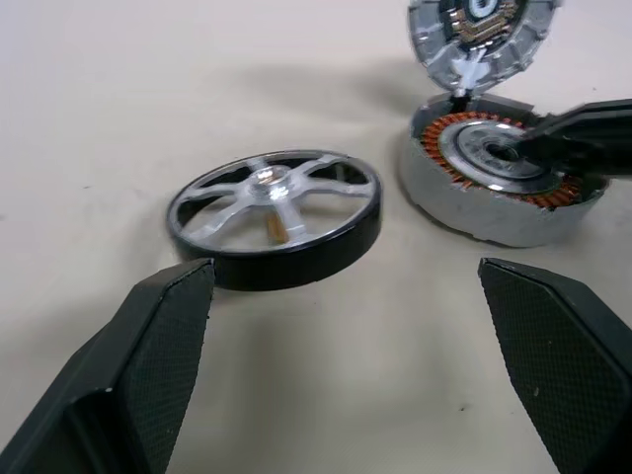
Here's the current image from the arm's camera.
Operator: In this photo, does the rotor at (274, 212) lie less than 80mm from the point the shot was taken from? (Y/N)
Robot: N
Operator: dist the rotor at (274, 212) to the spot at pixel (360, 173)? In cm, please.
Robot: 4.1
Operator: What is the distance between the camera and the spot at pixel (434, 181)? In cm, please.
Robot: 16.8
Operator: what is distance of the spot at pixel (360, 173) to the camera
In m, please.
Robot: 0.158
